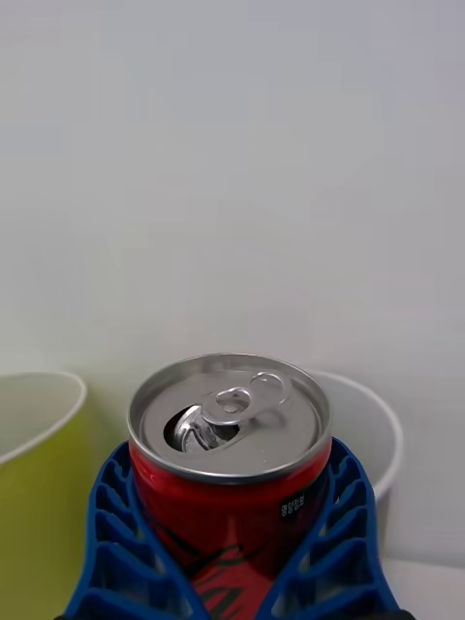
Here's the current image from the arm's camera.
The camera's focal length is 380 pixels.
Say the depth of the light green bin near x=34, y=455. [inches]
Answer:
12.4 in
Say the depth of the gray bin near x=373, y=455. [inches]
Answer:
12.2 in
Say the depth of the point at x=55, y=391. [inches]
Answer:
16.9 in
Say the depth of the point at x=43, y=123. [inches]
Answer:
14.6 in
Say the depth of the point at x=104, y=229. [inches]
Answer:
15.4 in
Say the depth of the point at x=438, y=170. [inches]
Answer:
11.8 in
